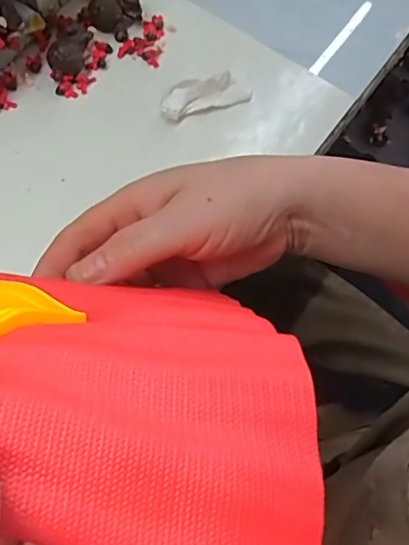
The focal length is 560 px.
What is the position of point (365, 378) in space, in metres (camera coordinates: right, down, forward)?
(0.139, 0.090, 0.492)

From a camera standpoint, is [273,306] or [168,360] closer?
[168,360]

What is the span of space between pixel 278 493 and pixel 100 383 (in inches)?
2.28

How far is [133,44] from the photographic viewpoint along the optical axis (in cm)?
39.3

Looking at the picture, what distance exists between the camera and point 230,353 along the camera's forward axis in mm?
188

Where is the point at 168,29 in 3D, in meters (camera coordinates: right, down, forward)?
(-0.027, -0.182, 0.409)

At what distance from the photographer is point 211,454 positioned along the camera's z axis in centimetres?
16.0

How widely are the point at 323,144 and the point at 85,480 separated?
0.309 meters

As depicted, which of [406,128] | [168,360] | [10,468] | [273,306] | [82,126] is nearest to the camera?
[10,468]

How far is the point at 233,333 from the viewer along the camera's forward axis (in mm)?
199

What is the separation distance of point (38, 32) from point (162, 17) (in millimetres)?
92

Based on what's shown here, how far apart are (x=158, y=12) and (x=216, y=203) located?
22.6 cm

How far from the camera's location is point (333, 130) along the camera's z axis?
15.61 inches

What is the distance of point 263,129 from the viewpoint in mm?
386

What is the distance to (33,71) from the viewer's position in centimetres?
38.6

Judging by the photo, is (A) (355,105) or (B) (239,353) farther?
(A) (355,105)

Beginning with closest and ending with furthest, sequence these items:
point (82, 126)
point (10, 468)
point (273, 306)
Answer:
point (10, 468) → point (82, 126) → point (273, 306)

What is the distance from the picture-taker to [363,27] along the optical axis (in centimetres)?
45.0

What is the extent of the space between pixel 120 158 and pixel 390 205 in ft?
0.568

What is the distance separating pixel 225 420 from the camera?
0.548 feet

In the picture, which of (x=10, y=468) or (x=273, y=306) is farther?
(x=273, y=306)

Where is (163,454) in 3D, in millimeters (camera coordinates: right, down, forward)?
(-11, 49, 157)

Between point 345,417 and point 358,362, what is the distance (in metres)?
0.049
